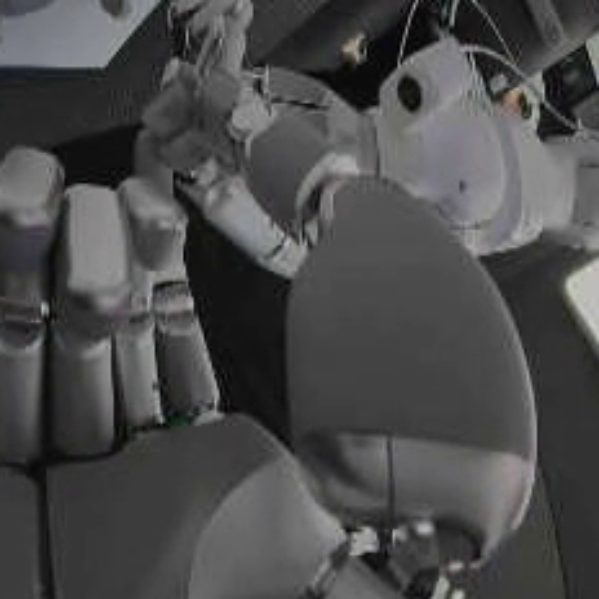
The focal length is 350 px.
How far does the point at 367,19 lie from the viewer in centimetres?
131.7

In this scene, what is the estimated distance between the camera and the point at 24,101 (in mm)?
214

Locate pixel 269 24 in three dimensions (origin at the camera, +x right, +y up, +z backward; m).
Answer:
(-0.036, 0.360, -0.498)

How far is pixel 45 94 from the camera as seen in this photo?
0.230 m

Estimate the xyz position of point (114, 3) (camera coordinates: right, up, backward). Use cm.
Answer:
(-11.3, 15.0, -16.4)

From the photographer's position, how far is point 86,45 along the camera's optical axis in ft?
0.690

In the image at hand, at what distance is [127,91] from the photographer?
35.9 cm

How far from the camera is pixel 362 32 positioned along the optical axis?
138.8 centimetres

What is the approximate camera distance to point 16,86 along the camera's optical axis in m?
0.188

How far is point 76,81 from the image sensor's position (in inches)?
9.96

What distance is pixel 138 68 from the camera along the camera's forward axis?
0.326m
